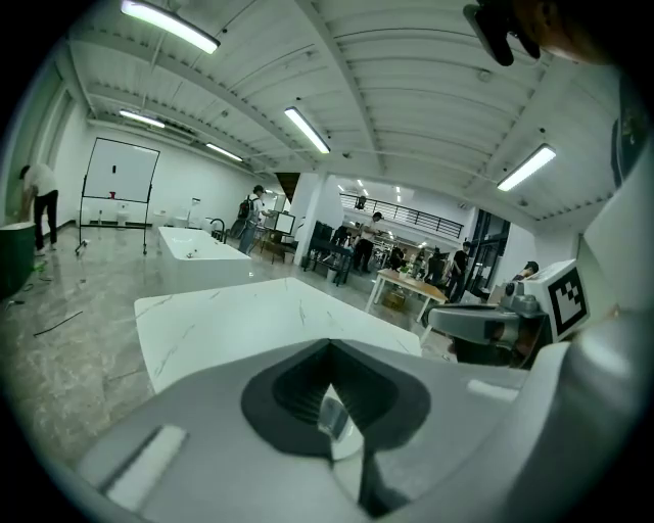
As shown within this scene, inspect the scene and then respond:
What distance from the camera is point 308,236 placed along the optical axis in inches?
159.33

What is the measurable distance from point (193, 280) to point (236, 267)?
44.0 centimetres

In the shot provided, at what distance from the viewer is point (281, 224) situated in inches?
137.21

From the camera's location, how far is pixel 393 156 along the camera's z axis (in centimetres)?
260.7

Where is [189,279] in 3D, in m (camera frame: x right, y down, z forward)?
(-1.177, 0.145, 1.047)

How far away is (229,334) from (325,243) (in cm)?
331.4

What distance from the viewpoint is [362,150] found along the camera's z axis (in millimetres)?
2453

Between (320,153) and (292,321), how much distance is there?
407.8 centimetres

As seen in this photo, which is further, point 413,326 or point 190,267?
point 413,326

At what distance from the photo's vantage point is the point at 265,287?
24.89 inches

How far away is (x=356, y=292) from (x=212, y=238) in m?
2.891

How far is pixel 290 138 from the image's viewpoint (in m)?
2.891

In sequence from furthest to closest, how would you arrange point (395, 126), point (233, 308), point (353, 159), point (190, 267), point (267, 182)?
1. point (267, 182)
2. point (353, 159)
3. point (395, 126)
4. point (190, 267)
5. point (233, 308)

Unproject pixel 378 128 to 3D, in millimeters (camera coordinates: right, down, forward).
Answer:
(783, -2099, 1896)

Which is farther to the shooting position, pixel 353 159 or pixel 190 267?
pixel 353 159

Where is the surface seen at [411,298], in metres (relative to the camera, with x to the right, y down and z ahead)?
(1.785, 0.787, 3.047)

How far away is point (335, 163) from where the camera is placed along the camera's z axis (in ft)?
11.627

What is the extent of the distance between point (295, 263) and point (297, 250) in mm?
341

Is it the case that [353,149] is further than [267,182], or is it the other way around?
[267,182]

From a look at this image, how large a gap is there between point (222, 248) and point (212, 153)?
4320 mm

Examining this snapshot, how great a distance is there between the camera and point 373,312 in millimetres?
2597

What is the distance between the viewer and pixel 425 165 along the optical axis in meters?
2.444

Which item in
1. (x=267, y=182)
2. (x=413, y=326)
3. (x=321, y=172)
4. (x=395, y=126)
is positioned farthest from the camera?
(x=267, y=182)
